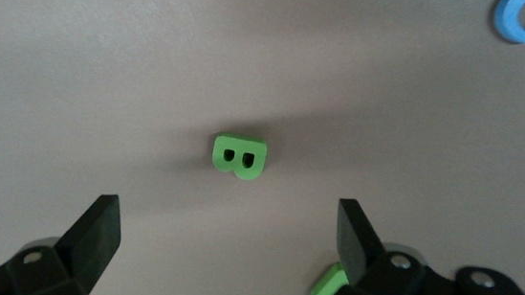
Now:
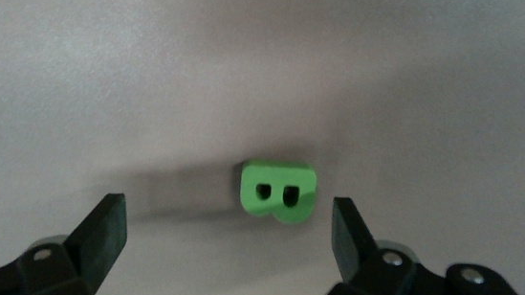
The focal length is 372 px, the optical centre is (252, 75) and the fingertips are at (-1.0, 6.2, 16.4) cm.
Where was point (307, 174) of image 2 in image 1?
[261, 146]
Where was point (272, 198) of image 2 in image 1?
[234, 160]
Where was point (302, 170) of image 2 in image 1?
[258, 142]
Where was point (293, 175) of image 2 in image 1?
[250, 146]
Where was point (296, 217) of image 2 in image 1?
[250, 175]
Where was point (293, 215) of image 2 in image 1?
[248, 173]
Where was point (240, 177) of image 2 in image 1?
[213, 143]
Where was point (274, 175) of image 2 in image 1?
[237, 144]
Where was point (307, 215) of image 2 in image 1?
[258, 175]
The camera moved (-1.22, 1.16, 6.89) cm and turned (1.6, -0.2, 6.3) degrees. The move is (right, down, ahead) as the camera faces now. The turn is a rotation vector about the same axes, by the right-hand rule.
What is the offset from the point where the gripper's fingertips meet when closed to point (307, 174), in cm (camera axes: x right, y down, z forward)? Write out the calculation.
In image 1: (261, 146)
Lens distortion: small
Corrected for the turn = (261, 146) rotated by (-1.6, 0.2, -6.3) degrees = (271, 155)
Disparity in x = 271 − 307 = -36 px
Pixels from centre = 271 − 252 = 19 px
Depth = (focal length × move right − pixels from centre × move ahead) ÷ disparity = (372 × (-1.22) − 19 × 6.89) ÷ (-36) = (-453.84 − 130.91) ÷ (-36) = -584.75 ÷ (-36) = 16.2 cm
Right of the camera = (x − centre x) × depth ÷ focal length = (307 − 252) × 16.2 ÷ 372 = 2.4 cm
Down from the camera = (y − centre y) × depth ÷ focal length = (174 − 75) × 16.2 ÷ 372 = 4.3 cm
Offset = (right, down, depth) − fingertips = (2.4, 4.3, 16.2) − (-1.0, 6.2, 16.4) = (3.4, -1.9, -0.2) cm
Would closing now pinch that exact spot? no
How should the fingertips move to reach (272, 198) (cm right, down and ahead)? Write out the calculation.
In image 1: (234, 160)
Lens distortion: small
Corrected for the turn = (234, 160) rotated by (-1.6, 0.2, -6.3) degrees = (245, 172)
Disparity in x = 245 − 272 = -27 px
Pixels from centre = 245 − 252 = -7 px
Depth = (focal length × move right − pixels from centre × move ahead) ÷ disparity = (372 × (-1.22) − (-7) × 6.89) ÷ (-27) = (-453.84 − (-48.23)) ÷ (-27) = -405.61 ÷ (-27) = 15.0 cm
Right of the camera = (x − centre x) × depth ÷ focal length = (272 − 252) × 15.0 ÷ 372 = 0.8 cm
Down from the camera = (y − centre y) × depth ÷ focal length = (198 − 75) × 15.0 ÷ 372 = 5.0 cm
Offset = (right, down, depth) − fingertips = (0.8, 5.0, 15.0) − (-1.0, 6.2, 16.4) = (1.8, -1.2, -1.4) cm
Would closing now pinch that exact spot? maybe
